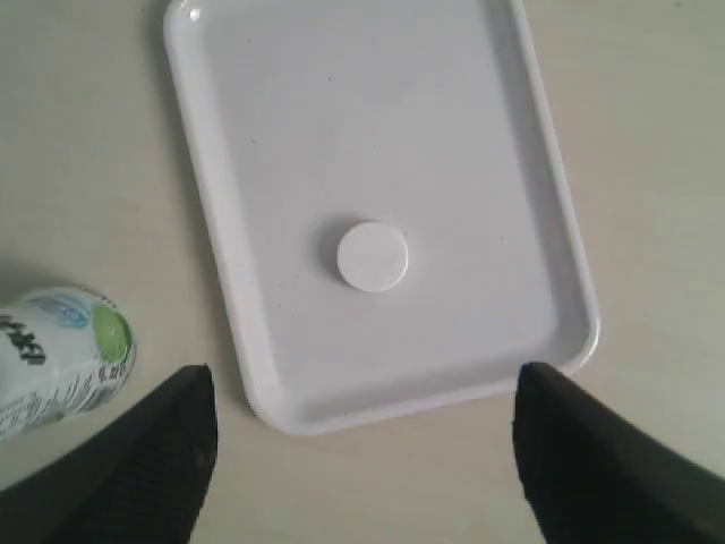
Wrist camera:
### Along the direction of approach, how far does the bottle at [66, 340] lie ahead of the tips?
About 118 millimetres, forward only.

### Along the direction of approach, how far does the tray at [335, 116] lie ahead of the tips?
About 224 millimetres, forward only.

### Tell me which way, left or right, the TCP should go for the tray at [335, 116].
Left, judging by the image.

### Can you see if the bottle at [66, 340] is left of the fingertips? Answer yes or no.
Yes

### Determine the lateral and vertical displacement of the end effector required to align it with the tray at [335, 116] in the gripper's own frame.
To line the gripper up with the tray at [335, 116] in its own frame, it should move 13 millimetres to the left and 34 millimetres up.

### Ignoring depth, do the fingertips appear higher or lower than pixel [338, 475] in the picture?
In the picture, the fingertips appear higher than pixel [338, 475].

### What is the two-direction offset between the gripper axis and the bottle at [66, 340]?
It's 129 millimetres to the left and 50 millimetres down.

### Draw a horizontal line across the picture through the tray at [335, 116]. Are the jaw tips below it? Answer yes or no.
Yes.

